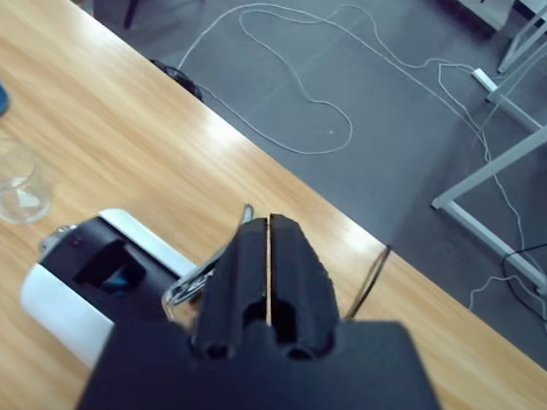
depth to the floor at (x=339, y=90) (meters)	2.01
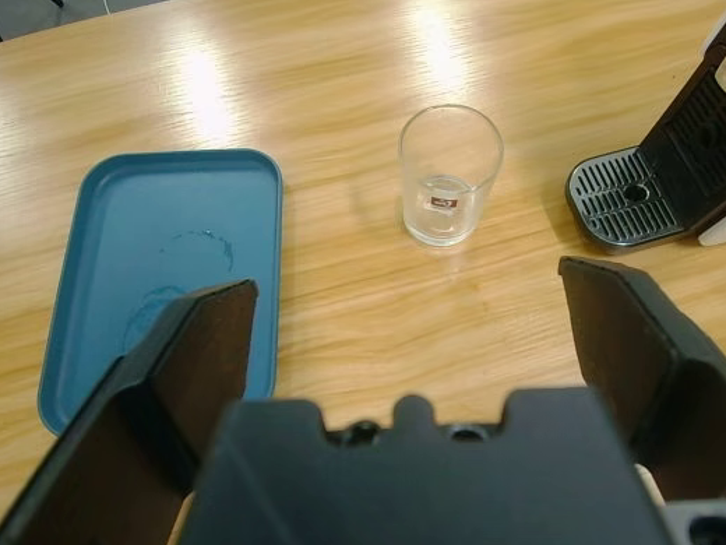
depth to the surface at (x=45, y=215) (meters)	0.39
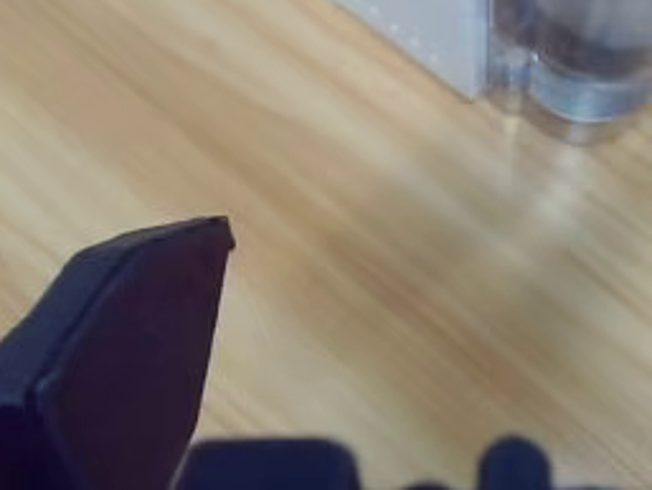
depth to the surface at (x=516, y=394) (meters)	0.31
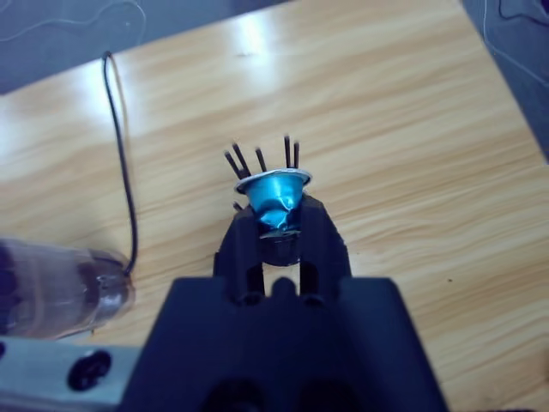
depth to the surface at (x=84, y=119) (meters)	0.40
